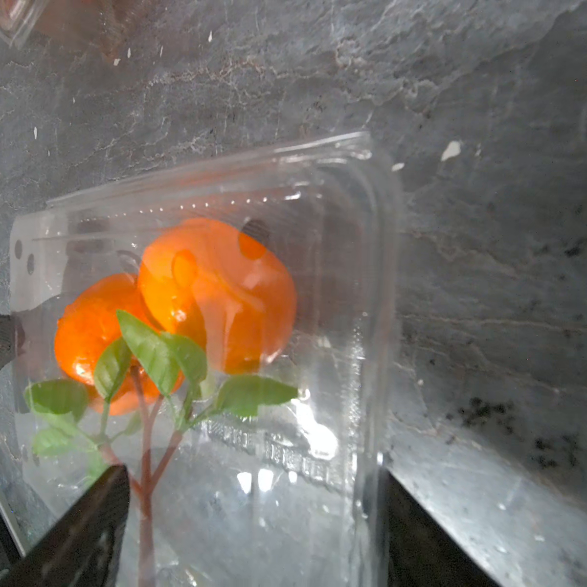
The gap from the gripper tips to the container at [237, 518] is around 8.9 cm.
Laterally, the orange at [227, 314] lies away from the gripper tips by 0.9 cm left.
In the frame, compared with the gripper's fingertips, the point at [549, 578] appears lower.
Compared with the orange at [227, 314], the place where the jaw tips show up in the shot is lower.
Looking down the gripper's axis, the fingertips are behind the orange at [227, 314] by 3.1 cm.
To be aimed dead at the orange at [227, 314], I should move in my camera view up.
